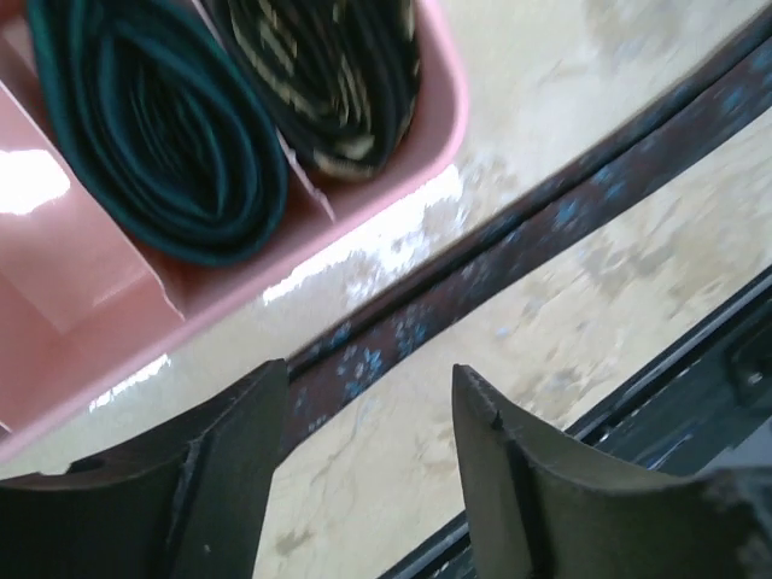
Input: For the shortest reach from an image edge to the dark green fabric coil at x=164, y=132, should the arm enter from the right or left edge?
Output: left
Input: From the camera's view, if the gripper moved a little rightward, would the space between it and the dark green fabric coil get larger or smaller?
Output: larger
